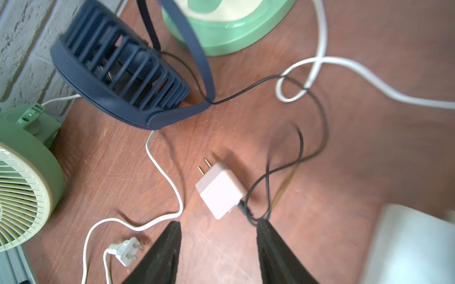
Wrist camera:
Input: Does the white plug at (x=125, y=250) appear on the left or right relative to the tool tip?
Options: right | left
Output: left
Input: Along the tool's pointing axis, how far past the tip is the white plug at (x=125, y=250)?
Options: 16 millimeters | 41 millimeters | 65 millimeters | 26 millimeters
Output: 65 millimeters
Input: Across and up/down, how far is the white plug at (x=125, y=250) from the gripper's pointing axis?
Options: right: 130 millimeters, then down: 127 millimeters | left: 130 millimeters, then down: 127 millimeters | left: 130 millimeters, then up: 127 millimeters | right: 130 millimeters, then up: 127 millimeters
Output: left: 130 millimeters, then down: 127 millimeters
